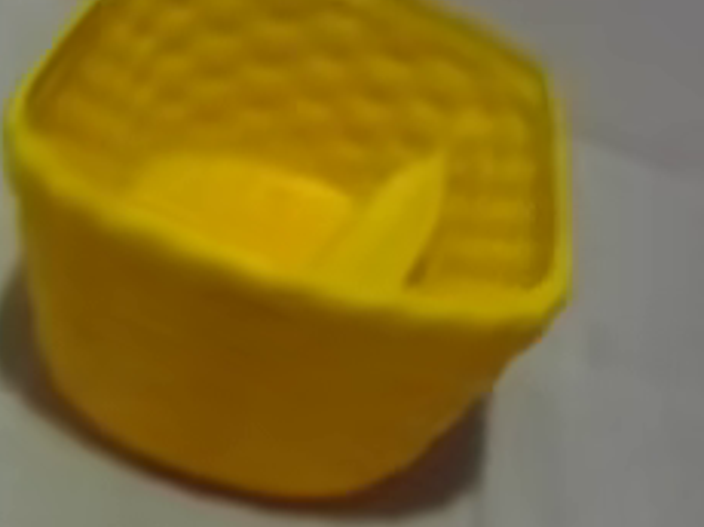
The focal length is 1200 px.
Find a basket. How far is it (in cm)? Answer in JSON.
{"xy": [246, 50], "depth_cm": 48.0}
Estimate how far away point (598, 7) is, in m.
0.585
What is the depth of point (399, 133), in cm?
48.9
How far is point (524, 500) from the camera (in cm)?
42.2
